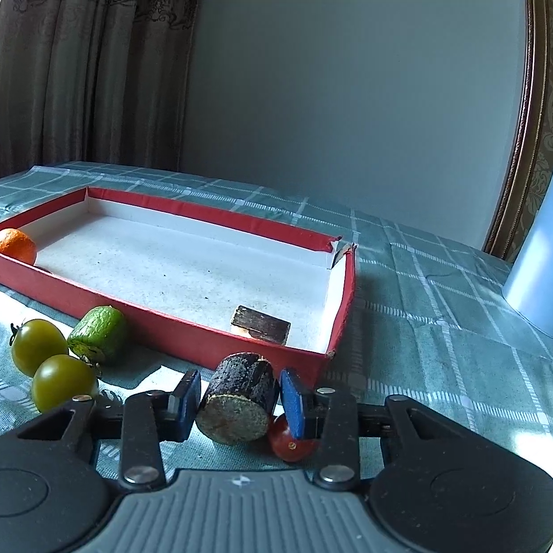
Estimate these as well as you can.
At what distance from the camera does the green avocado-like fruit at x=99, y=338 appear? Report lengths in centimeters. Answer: 17.3 centimeters
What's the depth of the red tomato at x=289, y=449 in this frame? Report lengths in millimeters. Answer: 130 millimeters
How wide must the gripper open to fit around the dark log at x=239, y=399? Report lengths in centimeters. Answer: 2.7 centimeters
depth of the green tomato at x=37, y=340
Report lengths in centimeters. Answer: 15.4 centimeters
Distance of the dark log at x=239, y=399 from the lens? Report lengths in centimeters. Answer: 12.0 centimeters
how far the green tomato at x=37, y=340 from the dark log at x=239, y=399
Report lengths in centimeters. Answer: 11.5 centimeters
